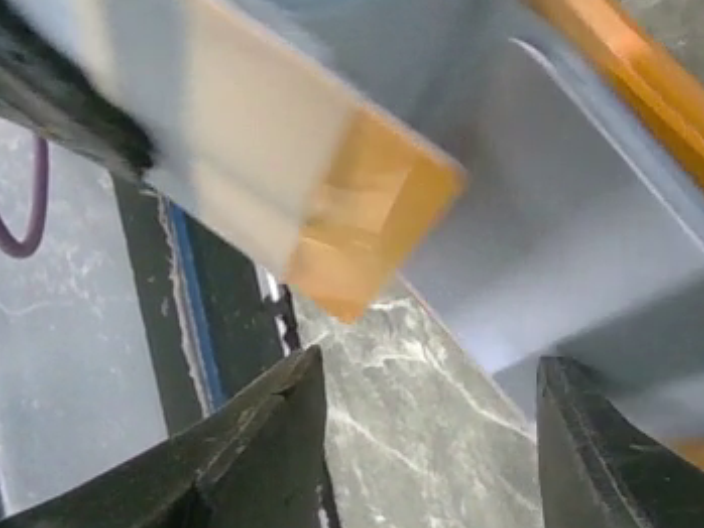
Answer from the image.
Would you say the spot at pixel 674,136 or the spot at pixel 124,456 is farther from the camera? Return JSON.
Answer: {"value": "spot at pixel 124,456"}
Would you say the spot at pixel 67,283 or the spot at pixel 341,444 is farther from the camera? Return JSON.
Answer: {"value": "spot at pixel 67,283"}
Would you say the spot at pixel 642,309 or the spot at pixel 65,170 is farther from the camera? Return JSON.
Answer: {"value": "spot at pixel 65,170"}
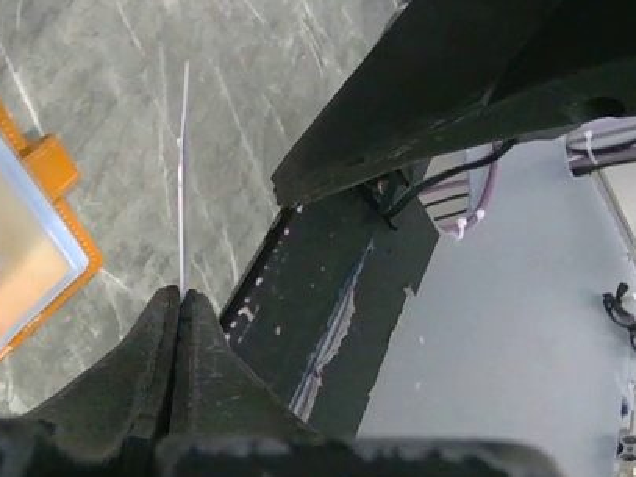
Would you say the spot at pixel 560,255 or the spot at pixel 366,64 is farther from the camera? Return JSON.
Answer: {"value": "spot at pixel 560,255"}
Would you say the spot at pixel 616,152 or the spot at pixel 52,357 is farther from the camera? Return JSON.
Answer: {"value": "spot at pixel 616,152"}
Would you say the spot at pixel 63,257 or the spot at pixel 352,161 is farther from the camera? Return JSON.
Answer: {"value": "spot at pixel 63,257"}
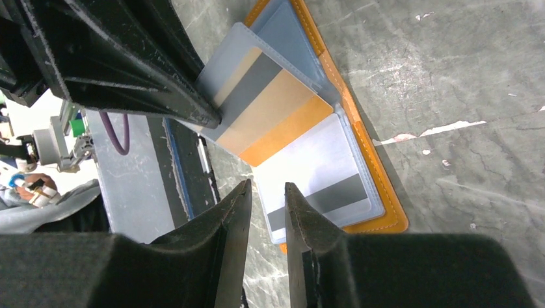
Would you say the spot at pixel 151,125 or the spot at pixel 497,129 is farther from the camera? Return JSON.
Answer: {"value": "spot at pixel 151,125"}
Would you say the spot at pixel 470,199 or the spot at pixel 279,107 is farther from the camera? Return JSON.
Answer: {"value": "spot at pixel 279,107"}
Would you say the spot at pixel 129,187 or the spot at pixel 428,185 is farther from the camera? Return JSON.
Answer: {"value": "spot at pixel 129,187"}
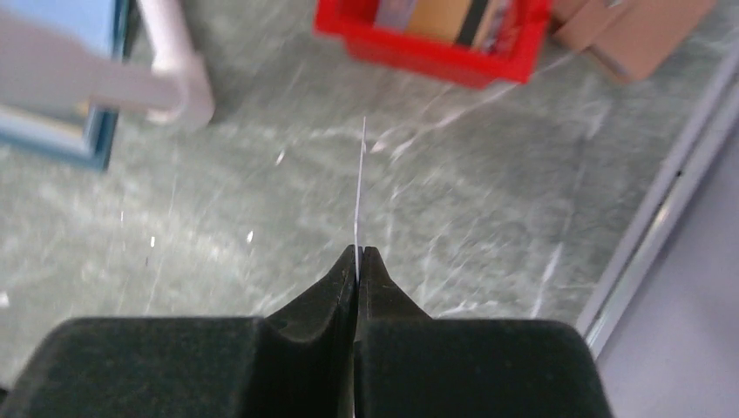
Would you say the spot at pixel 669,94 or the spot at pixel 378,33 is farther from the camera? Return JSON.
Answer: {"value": "spot at pixel 669,94"}
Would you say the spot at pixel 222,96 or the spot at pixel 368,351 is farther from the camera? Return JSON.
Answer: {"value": "spot at pixel 222,96"}
